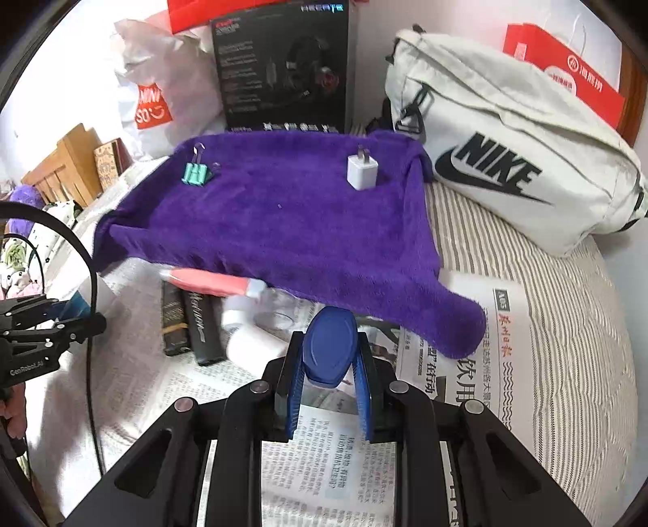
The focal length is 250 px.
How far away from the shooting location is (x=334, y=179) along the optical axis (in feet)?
0.872

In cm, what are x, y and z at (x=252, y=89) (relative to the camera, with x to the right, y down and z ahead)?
(-11.8, -28.9, 29.3)

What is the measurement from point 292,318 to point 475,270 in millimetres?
164

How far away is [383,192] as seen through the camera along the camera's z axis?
252 millimetres

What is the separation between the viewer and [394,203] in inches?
9.47

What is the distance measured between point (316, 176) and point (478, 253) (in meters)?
0.195

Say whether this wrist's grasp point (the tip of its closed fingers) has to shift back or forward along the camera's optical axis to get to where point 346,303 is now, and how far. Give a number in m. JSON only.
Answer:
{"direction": "forward", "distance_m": 0.039}

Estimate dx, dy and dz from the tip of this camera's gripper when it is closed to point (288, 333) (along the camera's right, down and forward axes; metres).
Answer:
(-0.029, 0.003, 0.036)

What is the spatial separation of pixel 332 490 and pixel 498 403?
12.2 centimetres

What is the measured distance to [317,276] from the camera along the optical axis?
0.156 meters

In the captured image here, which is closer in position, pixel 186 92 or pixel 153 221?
pixel 153 221

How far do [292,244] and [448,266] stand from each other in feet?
0.447

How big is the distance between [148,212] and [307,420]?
28.9cm

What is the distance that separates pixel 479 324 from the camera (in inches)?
5.42

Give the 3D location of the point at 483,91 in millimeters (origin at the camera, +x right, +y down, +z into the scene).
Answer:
(172, -205, 178)

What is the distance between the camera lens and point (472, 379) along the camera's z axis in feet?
0.457

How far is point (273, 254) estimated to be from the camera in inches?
6.23

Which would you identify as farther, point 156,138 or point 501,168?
point 156,138

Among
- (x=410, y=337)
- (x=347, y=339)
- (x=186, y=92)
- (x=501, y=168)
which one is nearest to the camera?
(x=347, y=339)

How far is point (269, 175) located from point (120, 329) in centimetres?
23.2

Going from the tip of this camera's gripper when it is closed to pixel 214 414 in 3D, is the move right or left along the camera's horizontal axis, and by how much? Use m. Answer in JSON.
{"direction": "left", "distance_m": 0.039}

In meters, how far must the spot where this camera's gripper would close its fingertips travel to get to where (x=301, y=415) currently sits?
0.050

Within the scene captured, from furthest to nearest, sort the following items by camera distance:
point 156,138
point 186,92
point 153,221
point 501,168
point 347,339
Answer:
point 156,138 → point 186,92 → point 153,221 → point 501,168 → point 347,339

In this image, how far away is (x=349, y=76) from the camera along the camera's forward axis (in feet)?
0.902

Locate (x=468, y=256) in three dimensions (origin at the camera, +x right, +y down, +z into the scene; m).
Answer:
(0.131, -0.019, 0.207)

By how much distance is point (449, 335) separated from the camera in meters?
0.143

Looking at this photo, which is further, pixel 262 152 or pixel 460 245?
pixel 262 152
